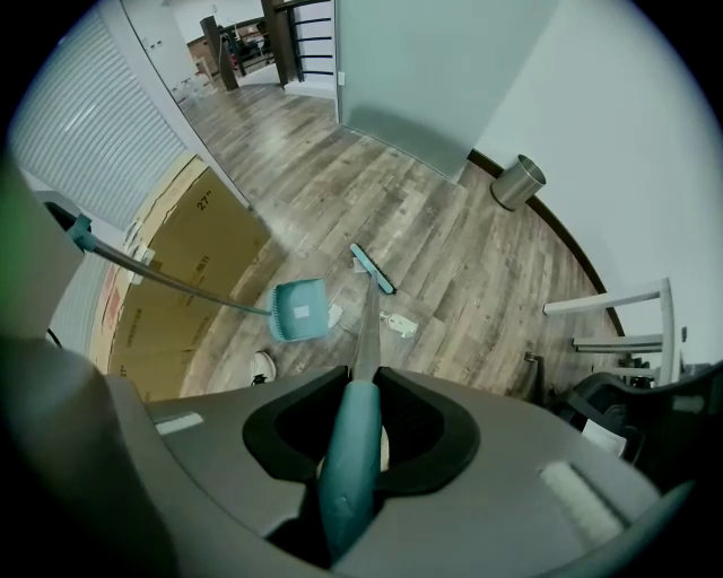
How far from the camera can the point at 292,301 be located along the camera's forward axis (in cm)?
68.1

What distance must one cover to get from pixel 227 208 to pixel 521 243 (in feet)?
4.894

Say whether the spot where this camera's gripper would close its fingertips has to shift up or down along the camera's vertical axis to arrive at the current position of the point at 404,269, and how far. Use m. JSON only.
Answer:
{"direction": "up", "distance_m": 0.123}

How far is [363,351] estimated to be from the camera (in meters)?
0.115

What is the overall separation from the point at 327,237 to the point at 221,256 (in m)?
0.450

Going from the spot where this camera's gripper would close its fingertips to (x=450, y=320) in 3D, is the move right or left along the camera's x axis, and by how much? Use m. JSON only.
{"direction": "right", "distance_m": 0.388}

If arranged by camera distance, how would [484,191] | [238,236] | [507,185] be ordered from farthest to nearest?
[484,191]
[507,185]
[238,236]

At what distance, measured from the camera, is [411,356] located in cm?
66.9

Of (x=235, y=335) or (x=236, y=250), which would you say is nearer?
(x=236, y=250)

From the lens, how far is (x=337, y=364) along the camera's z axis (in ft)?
2.117

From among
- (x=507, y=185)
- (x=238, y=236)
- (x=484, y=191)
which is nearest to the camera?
(x=238, y=236)

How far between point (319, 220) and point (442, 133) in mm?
810

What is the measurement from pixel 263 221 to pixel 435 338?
3.267 feet

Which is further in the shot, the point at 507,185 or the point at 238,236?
the point at 507,185

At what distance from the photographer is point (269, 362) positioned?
60.9cm

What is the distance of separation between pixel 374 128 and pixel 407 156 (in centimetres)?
28.9

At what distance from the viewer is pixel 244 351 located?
0.633 metres

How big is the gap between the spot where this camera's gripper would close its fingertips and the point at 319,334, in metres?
0.595

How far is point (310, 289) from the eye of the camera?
27.41 inches

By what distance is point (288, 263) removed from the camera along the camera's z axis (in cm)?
72.6

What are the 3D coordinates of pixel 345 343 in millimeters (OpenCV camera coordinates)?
(-82, 240, 667)

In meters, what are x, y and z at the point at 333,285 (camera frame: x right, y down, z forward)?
(-0.134, 0.001, 0.715)

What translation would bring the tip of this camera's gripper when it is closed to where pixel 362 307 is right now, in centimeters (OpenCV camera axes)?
(-0.7, 4.2, 59.6)

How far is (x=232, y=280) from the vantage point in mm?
652

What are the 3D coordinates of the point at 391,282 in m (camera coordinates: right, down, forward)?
(0.112, -0.009, 0.725)

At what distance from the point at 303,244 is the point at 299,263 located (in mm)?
94

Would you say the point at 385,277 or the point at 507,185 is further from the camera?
the point at 507,185
